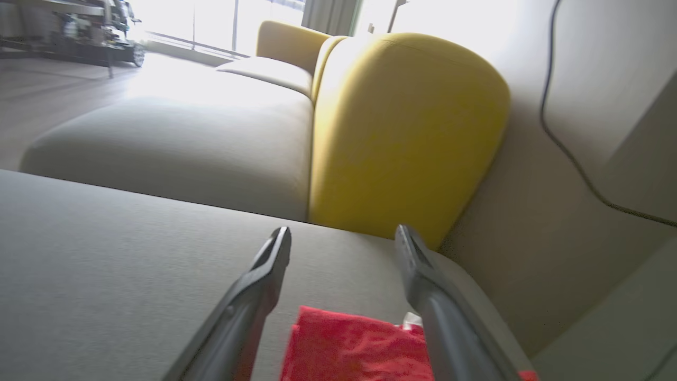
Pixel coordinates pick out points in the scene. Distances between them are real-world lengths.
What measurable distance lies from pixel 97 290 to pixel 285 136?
62.3 cm

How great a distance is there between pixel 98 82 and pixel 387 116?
7.679 feet

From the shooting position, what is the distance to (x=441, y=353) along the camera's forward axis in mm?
67

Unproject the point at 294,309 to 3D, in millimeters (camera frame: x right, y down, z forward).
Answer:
(-47, 103, 273)

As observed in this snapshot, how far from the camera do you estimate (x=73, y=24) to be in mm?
2095

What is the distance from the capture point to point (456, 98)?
1.398 feet

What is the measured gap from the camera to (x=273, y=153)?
2.131 ft

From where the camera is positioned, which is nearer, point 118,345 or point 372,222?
point 118,345

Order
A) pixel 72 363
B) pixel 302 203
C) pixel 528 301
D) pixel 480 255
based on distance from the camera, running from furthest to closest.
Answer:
pixel 302 203
pixel 480 255
pixel 528 301
pixel 72 363

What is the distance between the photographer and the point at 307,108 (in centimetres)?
123.0

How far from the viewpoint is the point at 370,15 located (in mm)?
2142

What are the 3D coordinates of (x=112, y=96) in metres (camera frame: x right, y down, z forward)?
(-1.454, -0.739, 1.610)

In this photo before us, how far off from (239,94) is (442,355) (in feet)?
3.661

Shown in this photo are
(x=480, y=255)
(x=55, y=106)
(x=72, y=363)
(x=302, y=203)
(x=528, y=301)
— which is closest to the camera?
(x=72, y=363)

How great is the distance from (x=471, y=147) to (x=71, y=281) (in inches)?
22.28

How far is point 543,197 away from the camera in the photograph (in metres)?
0.392

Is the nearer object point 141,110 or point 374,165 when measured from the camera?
point 374,165

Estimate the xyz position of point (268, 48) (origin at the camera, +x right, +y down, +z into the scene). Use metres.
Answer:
(-0.669, -1.533, 2.420)

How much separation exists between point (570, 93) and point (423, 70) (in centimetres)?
21.5

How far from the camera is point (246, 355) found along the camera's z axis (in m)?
0.067

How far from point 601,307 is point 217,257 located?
1.903 ft

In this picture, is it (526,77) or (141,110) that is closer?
(526,77)

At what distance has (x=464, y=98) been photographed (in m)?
0.426
